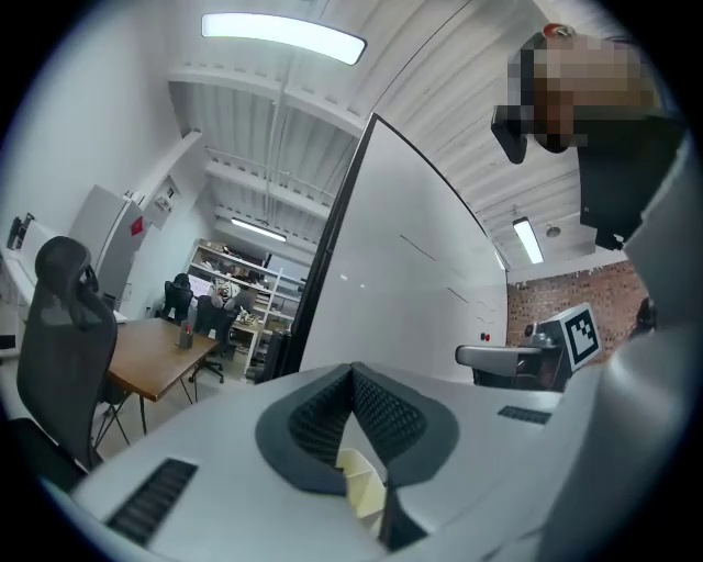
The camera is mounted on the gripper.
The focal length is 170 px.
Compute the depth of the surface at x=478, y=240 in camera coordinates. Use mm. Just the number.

626

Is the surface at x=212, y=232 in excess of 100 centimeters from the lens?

yes

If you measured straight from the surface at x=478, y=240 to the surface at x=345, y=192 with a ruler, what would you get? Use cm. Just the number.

68

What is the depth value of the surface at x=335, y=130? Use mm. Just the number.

1467

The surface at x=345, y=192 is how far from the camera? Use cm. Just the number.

27

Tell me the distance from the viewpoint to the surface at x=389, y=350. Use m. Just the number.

0.27

